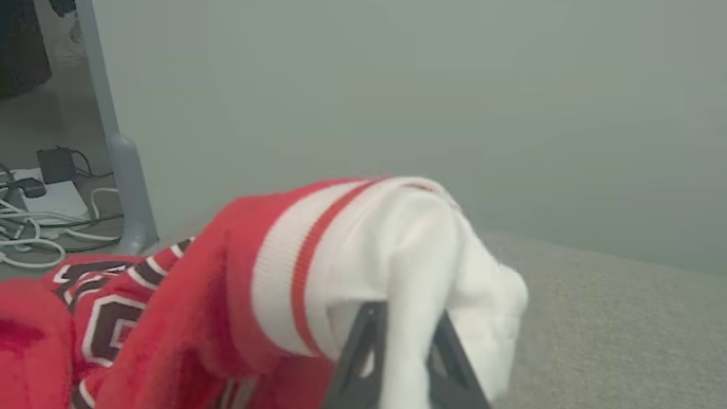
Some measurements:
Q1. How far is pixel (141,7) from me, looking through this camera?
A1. 68.3 centimeters.

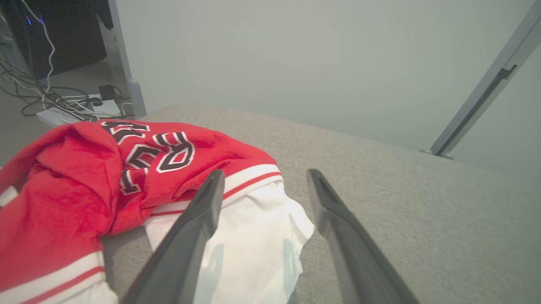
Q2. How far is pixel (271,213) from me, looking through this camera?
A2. 15.4 centimeters.

